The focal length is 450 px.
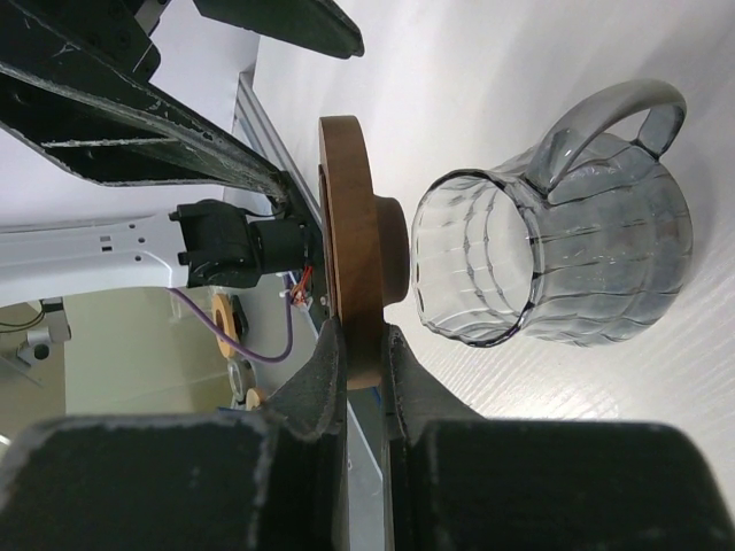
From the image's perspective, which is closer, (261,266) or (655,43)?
(655,43)

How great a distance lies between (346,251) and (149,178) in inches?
3.62

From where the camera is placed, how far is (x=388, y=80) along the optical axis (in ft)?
1.24

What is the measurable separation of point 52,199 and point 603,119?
796 mm

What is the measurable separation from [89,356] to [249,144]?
171.0cm

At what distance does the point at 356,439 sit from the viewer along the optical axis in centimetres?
6.5

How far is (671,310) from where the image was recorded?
0.21m

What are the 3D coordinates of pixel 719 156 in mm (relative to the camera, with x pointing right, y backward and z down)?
(146, -188, -52)

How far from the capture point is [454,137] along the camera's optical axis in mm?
320

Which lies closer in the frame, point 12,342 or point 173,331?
point 12,342

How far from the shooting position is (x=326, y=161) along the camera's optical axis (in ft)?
0.43

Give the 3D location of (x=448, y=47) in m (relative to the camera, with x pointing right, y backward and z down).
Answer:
(0.053, -0.312, -0.162)

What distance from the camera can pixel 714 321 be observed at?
0.646 ft

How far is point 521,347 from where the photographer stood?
294mm

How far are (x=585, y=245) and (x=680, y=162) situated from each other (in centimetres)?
7.2

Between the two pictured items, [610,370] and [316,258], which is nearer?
[610,370]

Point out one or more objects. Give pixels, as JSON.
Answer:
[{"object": "curved handle", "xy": [626, 115]}]

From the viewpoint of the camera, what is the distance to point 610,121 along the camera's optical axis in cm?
15.4
